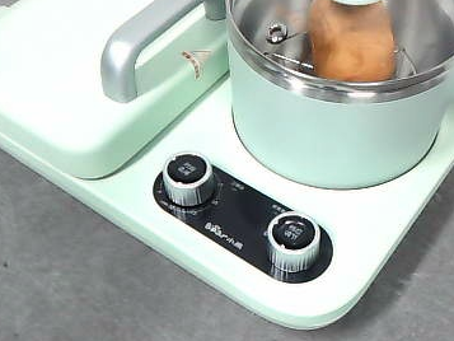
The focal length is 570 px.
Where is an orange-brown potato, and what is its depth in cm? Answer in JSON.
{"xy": [352, 36], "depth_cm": 35.6}
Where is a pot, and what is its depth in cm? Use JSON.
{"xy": [327, 132], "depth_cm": 34.8}
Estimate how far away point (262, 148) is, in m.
0.390
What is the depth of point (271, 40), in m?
0.390
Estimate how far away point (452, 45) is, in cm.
36.1
